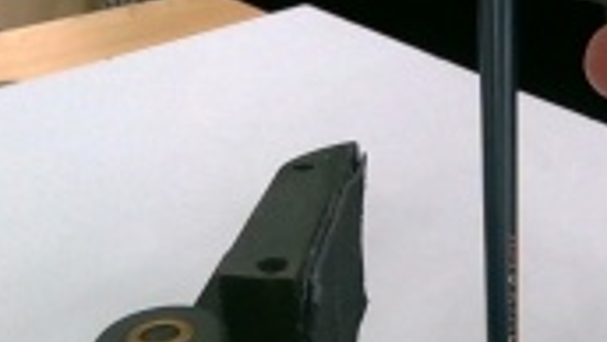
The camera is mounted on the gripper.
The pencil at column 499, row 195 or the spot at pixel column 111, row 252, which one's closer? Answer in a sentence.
Comparing how far the spot at pixel column 111, row 252 and the pencil at column 499, row 195 are from the camera, the nearer is the pencil at column 499, row 195.
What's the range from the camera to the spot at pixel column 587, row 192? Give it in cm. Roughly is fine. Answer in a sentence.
Relative to the camera, the spot at pixel column 587, row 192 sits at a depth of 41 centimetres.
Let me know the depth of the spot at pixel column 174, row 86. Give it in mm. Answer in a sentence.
Measured from the camera, the spot at pixel column 174, row 86 is 461 millimetres away.
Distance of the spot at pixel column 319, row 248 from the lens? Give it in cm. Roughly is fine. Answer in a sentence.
Seen from the camera, the spot at pixel column 319, row 248 lies at a depth of 8 centimetres.
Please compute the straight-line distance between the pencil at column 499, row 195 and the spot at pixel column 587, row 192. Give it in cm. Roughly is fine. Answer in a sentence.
The pencil at column 499, row 195 and the spot at pixel column 587, row 192 are 28 centimetres apart.
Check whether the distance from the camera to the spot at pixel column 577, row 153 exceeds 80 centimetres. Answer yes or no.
no
